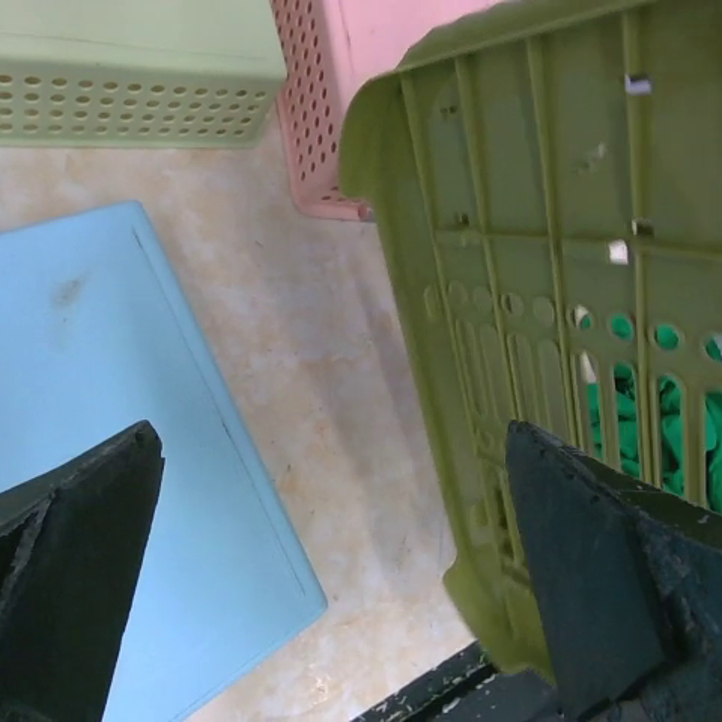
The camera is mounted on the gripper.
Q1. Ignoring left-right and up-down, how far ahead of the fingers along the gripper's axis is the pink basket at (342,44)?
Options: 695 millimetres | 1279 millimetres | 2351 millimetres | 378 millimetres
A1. 378 millimetres

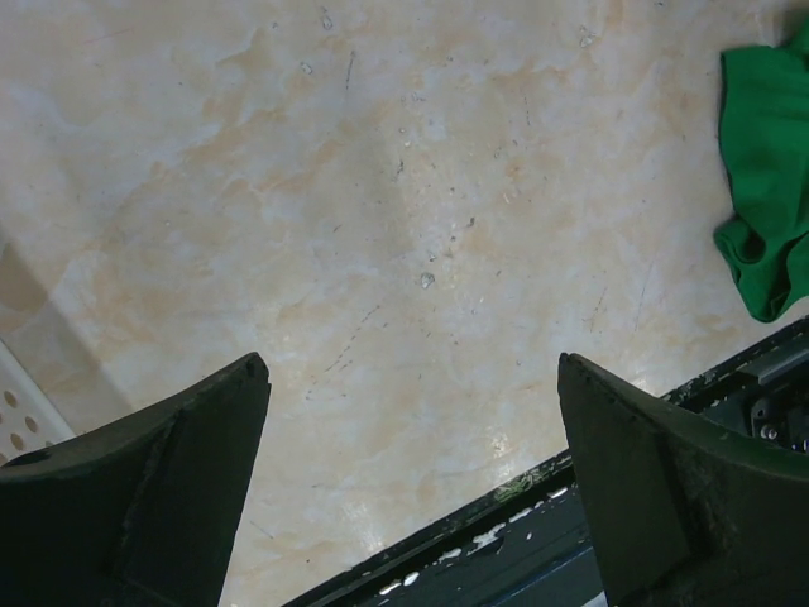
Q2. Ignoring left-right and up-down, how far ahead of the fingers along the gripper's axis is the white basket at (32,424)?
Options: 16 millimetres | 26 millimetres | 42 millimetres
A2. 26 millimetres

